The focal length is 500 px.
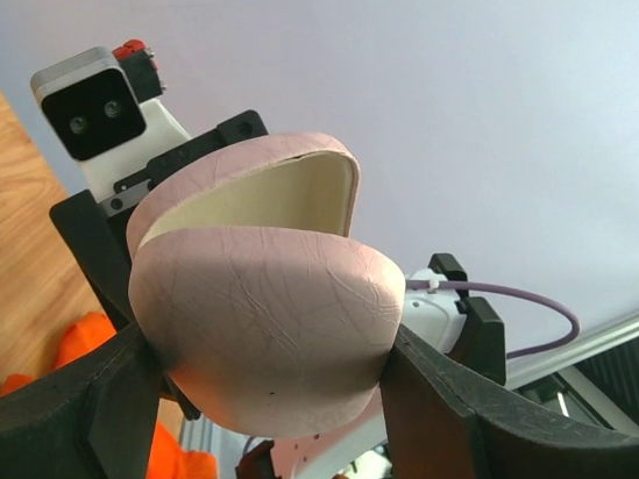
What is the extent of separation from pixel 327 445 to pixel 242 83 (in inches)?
19.45

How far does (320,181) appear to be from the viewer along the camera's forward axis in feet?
0.472

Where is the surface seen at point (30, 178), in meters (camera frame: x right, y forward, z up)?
(-0.357, 0.594, 0.076)

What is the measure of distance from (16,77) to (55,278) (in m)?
0.322

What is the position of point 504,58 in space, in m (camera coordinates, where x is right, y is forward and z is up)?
(0.263, 0.751, 0.259)

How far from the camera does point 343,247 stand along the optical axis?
10.1 centimetres

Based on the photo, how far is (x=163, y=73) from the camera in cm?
69.7

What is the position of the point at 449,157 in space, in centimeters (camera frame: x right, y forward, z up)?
(19.6, 79.0, 12.4)

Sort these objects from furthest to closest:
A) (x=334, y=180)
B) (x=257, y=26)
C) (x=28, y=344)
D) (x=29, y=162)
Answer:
1. (x=257, y=26)
2. (x=29, y=162)
3. (x=28, y=344)
4. (x=334, y=180)

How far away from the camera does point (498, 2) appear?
2.373 feet

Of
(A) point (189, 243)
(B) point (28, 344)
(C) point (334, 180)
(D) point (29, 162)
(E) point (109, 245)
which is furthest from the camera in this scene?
(D) point (29, 162)

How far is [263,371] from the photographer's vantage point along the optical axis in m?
0.105

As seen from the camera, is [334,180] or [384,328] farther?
[334,180]

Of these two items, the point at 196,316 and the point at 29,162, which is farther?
the point at 29,162

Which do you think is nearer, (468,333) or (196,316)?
(196,316)

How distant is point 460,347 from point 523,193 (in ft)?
1.573

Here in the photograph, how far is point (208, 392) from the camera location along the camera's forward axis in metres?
0.115

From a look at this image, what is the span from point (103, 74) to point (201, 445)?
2.036ft

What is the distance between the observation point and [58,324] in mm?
511

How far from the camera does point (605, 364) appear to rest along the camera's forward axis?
4.337m

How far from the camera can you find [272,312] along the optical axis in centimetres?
9.8

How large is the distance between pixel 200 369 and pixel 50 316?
0.474 m
